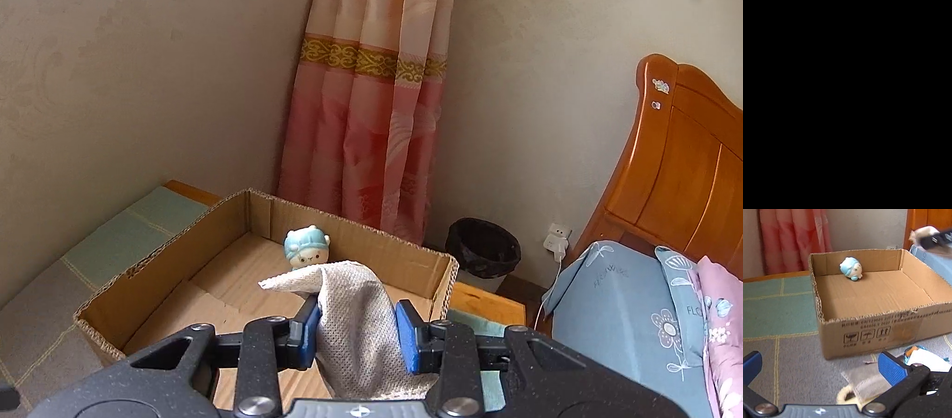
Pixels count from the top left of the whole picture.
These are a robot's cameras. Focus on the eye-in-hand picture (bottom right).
How much is the width of the blue-and-white soft toy seen at 851,269? No need to be exact. Tell me briefly.
Probably around 6 cm.
What depth would a depth sensor at the camera report for the desk seen at 769,316? No need to be exact. Tell me briefly.
Looks like 35 cm.
distance from the pale fabric pouch seen at 863,383 to the desk seen at 769,316? No need to be exact. Tell me briefly.
22 cm or so.
Do you think the pale fabric pouch seen at 863,383 or the blue-and-white soft toy seen at 851,269 is closer to the camera? Tell me briefly.
The pale fabric pouch.
what is distance between the cardboard box seen at 885,316 and the blue-and-white soft toy seen at 851,269
No need to be exact. Answer in a sentence.
My estimate is 20 cm.
